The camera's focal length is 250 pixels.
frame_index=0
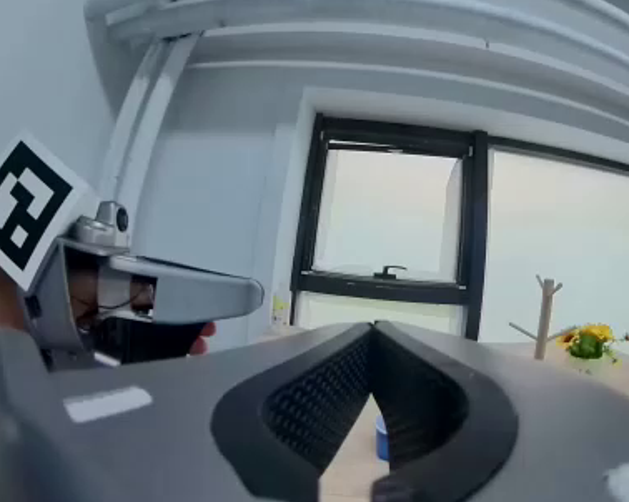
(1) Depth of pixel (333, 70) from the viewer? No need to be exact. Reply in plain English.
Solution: From the lens, pixel (333, 70) is about 99 cm away.
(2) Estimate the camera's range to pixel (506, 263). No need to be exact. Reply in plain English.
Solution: The range from the camera to pixel (506, 263) is 113 cm.
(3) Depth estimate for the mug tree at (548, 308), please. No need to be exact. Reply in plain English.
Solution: The z-distance from the camera to the mug tree at (548, 308) is 36 cm.
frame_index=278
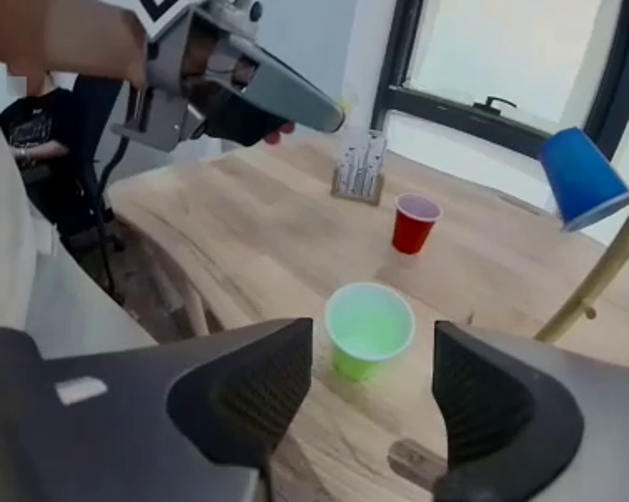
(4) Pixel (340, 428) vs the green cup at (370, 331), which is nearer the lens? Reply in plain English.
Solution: Between pixel (340, 428) and the green cup at (370, 331), the one more in the foreground is pixel (340, 428).
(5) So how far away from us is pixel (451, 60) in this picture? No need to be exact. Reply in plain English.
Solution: The range from the camera to pixel (451, 60) is 73 cm.
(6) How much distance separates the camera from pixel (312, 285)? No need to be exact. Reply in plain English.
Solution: The camera's distance to pixel (312, 285) comes out to 33 cm.
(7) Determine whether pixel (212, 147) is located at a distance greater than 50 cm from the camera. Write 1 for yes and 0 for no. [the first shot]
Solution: 1
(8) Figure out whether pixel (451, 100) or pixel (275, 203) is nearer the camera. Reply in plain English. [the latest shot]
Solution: Looking at pixel (275, 203) and pixel (451, 100), what sits nearer the lens is pixel (275, 203).
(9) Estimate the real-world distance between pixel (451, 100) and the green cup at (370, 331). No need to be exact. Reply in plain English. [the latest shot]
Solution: Measured point to point, pixel (451, 100) and the green cup at (370, 331) are 102 cm apart.
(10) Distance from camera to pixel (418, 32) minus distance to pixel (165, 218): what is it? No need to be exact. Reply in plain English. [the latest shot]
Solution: The distance from the camera to pixel (418, 32) minus the distance to pixel (165, 218) comes out to 34 cm.
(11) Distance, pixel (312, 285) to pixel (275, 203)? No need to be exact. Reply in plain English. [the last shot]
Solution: The distance of pixel (312, 285) from pixel (275, 203) is about 20 cm.
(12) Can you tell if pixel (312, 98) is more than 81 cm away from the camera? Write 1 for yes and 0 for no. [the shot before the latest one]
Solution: 1
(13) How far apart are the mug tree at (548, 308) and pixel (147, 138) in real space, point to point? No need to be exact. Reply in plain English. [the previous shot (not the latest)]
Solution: The mug tree at (548, 308) and pixel (147, 138) are 148 cm apart.
